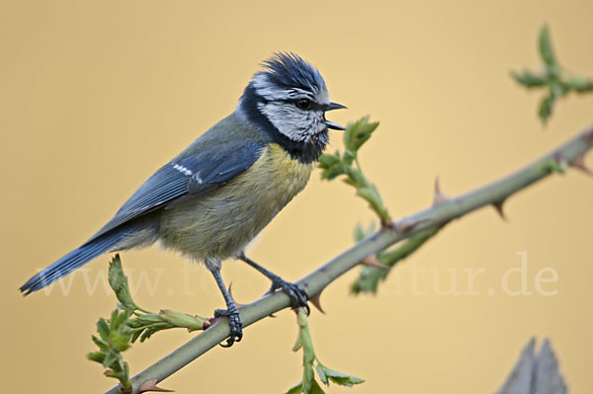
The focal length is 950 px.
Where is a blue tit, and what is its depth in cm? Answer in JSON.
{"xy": [224, 181], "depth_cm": 29.1}
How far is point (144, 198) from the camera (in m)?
0.286
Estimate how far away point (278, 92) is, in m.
0.284
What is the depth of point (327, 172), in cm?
25.2
